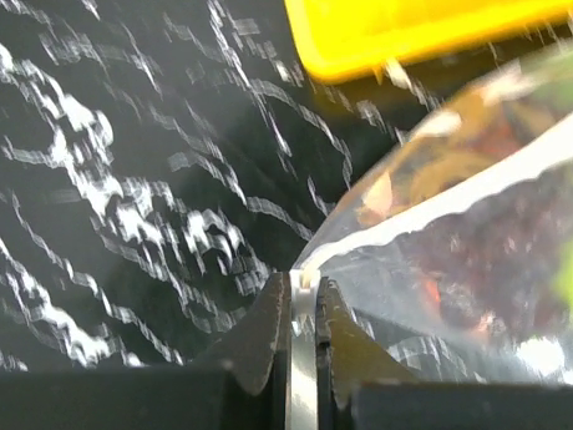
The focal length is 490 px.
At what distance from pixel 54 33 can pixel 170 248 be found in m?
0.20

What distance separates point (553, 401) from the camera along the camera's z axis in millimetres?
33

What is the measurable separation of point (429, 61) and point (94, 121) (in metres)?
0.26

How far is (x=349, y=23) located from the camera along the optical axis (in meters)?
0.36

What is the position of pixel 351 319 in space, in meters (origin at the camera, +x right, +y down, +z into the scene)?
(0.015, 0.024, 0.108)

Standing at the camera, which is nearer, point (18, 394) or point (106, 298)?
point (18, 394)

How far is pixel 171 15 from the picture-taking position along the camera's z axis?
0.39 m

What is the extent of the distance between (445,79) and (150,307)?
28.3 centimetres

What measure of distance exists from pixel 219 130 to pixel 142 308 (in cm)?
15.0

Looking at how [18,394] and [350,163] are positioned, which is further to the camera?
[350,163]

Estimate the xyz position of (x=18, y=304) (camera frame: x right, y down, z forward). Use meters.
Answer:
(-0.214, 0.072, 0.394)

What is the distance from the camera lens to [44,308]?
39.1 centimetres

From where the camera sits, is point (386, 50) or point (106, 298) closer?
point (386, 50)

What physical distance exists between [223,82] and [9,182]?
0.19m

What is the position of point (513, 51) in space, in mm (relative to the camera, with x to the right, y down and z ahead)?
(167, -120, 350)

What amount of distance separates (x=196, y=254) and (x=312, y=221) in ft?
0.30

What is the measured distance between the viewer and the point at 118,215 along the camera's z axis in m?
0.39

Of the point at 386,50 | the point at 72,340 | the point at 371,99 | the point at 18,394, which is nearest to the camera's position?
the point at 18,394

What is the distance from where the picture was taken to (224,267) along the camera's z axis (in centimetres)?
37.3

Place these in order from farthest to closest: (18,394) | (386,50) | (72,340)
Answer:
(72,340), (386,50), (18,394)

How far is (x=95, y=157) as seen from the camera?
0.39 metres

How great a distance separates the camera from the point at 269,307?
0.381ft

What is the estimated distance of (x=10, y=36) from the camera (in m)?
0.40
